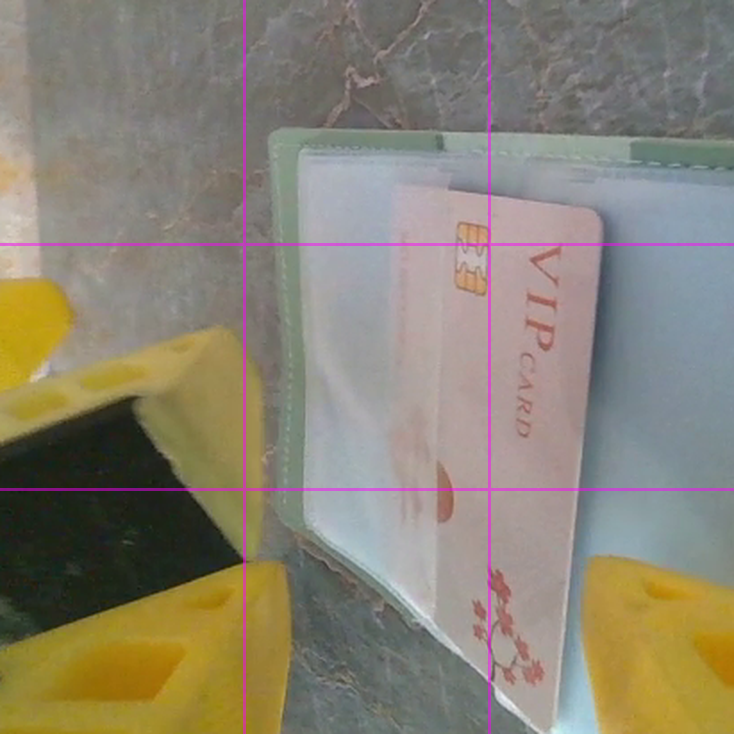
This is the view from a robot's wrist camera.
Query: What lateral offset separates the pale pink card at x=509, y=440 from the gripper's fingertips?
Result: Right by 1.3 cm
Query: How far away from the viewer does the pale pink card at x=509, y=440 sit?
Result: Around 11.8 cm
